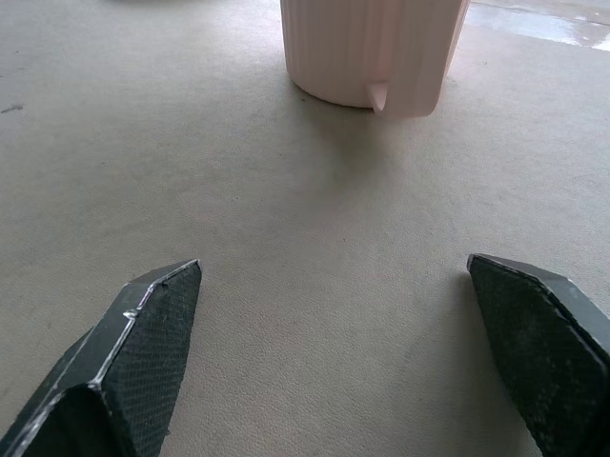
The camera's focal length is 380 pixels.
- d(the mug at (372, 52), the point at (348, 200)): 5.5 cm
- the mug at (372, 52) depth (from camera): 13.3 cm
- camera depth of the point at (219, 262): 10.9 cm
